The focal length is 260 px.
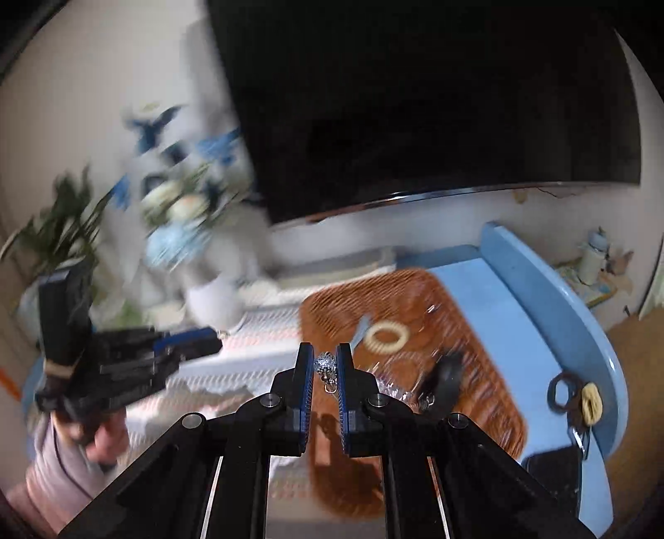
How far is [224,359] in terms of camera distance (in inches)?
15.64

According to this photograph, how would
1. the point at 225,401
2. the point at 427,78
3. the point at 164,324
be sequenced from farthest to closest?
1. the point at 164,324
2. the point at 225,401
3. the point at 427,78

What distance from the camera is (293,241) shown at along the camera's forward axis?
1.580 ft

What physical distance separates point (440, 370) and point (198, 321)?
38.6 centimetres

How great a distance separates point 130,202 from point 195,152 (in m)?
0.149

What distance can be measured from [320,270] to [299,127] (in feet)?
0.894

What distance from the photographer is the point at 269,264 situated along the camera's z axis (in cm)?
51.1

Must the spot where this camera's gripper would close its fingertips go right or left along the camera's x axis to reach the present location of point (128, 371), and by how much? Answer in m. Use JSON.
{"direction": "left", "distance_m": 0.131}

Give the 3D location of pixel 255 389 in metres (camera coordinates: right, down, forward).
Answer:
(-0.103, 0.152, 0.335)

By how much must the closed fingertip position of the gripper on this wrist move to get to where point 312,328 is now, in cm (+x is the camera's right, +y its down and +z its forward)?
(-1.9, 2.0, 19.3)

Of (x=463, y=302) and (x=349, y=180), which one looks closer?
(x=349, y=180)

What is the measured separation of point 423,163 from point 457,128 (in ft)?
0.243

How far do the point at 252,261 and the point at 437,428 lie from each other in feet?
1.601

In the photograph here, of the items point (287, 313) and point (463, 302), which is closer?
point (463, 302)

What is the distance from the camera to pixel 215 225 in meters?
0.358

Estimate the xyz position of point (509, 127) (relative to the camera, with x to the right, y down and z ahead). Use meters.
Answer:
(0.265, -0.228, 0.249)

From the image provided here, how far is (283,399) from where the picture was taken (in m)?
0.078

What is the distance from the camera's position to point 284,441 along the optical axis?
65mm

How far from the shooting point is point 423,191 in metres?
0.317

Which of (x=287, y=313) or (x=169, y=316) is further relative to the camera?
(x=169, y=316)

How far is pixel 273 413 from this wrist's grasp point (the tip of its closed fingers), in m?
0.061

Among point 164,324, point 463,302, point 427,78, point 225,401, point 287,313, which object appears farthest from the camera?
point 164,324

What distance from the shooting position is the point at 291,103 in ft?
0.834

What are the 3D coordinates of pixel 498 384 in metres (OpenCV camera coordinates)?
(0.164, 0.096, 0.191)

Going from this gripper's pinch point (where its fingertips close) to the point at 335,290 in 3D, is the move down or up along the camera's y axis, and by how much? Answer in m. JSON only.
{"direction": "up", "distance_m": 0.028}

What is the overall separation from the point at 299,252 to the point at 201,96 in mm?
353

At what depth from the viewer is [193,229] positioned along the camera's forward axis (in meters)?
0.319
